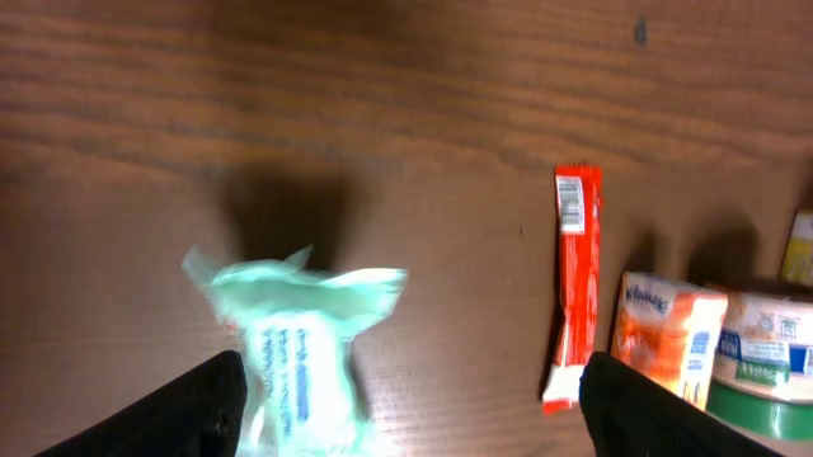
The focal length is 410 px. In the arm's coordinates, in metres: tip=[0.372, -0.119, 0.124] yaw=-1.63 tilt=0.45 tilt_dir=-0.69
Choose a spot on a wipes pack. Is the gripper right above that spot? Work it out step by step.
Wipes pack: at (297, 311)
Where the gripper would land: (339, 267)
Gap right in the picture ≈ -0.023 m
Gap up in the picture ≈ 0.002 m
Picture right, in the arm's axes = (cos(yaw), sin(yaw)) = (cos(-1.63), sin(-1.63)) = (-0.059, -0.998)
Picture up, in the arm's axes = (-sin(yaw), cos(yaw)) = (0.998, -0.059)
Move = gap right × picture right + gap up × picture up = -0.023 × (-0.059, -0.998) + 0.002 × (0.998, -0.059) = (0.003, 0.023) m
Target = tip + move = (0.372, -0.119) + (0.003, 0.023) = (0.375, -0.096) m
Distance to move = √(0.003² + 0.023²) = 0.023 m
Lined up (within 0.02 m)? 0.023 ≥ 0.02, so no
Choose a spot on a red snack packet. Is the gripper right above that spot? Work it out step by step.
Red snack packet: at (577, 178)
Where the gripper would land: (339, 267)
Gap right in the picture ≈ 0.143 m
Gap up in the picture ≈ 0.050 m
Picture right, in the arm's axes = (cos(yaw), sin(yaw)) = (cos(-1.63), sin(-1.63)) = (-0.059, -0.998)
Picture up, in the arm's axes = (-sin(yaw), cos(yaw)) = (0.998, -0.059)
Move = gap right × picture right + gap up × picture up = 0.143 × (-0.059, -0.998) + 0.050 × (0.998, -0.059) = (0.041, -0.146) m
Target = tip + move = (0.372, -0.119) + (0.041, -0.146) = (0.413, -0.265) m
Distance to move = √(0.041² + (-0.146)²) = 0.152 m
Lined up (within 0.02 m)? 0.152 ≥ 0.02, so no
